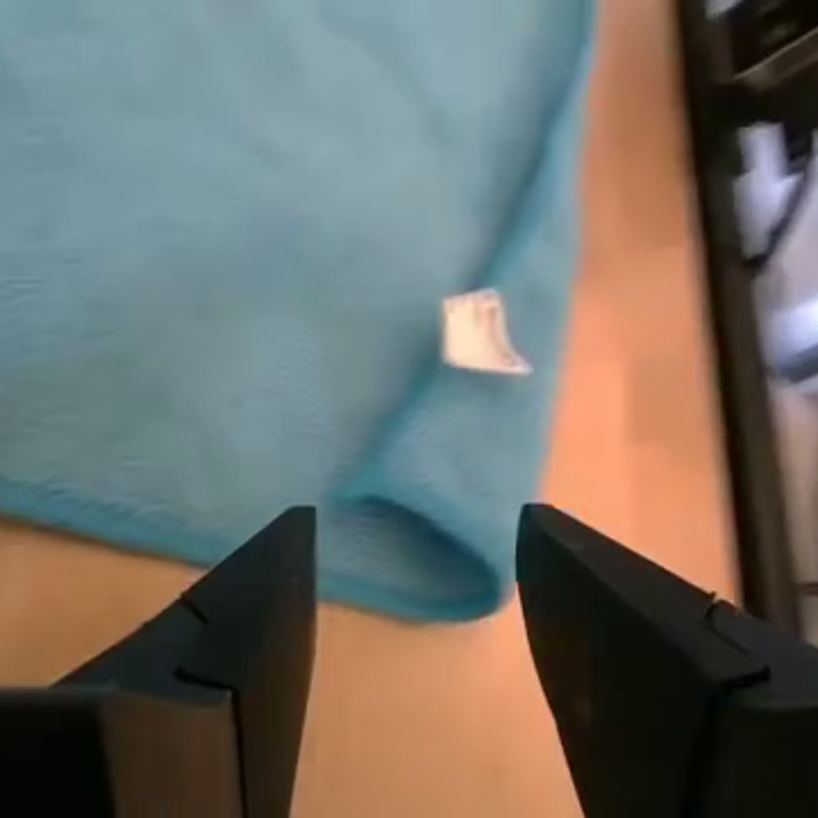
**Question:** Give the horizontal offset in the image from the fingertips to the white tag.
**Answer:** Compared with the fingertips, the white tag sits off to the side by 2.1 centimetres right.

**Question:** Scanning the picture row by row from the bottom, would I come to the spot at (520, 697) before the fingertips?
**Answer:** Yes.

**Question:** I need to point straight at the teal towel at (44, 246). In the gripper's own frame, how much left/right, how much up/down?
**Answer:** In the gripper's frame, pointing the fingers straight at the teal towel at (44, 246) calls for a shift of 6.2 centimetres left and 4.0 centimetres up.

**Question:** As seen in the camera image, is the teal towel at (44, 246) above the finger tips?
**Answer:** Yes.

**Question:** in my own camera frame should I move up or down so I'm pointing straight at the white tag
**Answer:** To aim directly at the white tag, the end effector must shift, in its own camera frame, up.

